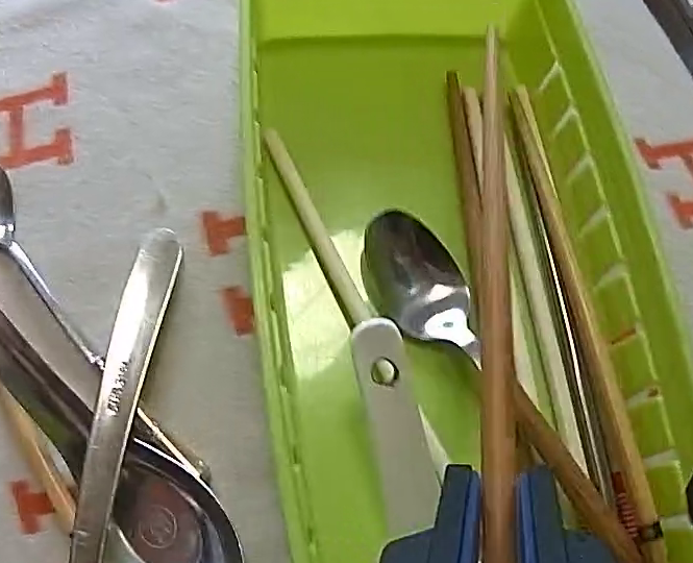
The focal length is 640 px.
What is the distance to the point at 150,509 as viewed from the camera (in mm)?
176

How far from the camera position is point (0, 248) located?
0.204m

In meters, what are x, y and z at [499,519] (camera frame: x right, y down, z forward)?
(0.026, 0.042, 0.104)

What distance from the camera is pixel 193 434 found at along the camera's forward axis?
0.189m

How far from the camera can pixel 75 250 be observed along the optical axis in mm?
207

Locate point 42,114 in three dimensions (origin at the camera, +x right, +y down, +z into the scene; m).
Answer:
(-0.122, -0.064, 0.226)

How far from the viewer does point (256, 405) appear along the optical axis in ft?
0.636

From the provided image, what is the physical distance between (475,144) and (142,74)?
0.435ft

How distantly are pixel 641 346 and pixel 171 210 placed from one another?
16.0 centimetres

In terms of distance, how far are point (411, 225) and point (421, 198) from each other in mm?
22

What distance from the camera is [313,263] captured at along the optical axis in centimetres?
21.0

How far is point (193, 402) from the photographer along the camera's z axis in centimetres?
19.3

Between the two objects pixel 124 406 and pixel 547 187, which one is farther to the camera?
pixel 547 187

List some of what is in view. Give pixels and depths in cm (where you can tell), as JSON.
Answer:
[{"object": "white spoon handle", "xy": [391, 385], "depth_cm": 16.5}, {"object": "metal spoon", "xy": [125, 364], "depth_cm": 18.8}, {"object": "pale chopstick", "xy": [313, 218], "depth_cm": 20.9}, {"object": "brown wooden chopstick", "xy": [492, 280]}, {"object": "steel spoon", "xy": [417, 280], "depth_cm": 19.7}]

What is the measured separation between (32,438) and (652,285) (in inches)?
7.66

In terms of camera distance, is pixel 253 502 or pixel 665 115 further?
pixel 665 115

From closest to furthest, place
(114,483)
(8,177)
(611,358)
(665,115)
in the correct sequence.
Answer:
1. (114,483)
2. (611,358)
3. (8,177)
4. (665,115)

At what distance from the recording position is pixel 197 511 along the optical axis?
17.2 cm
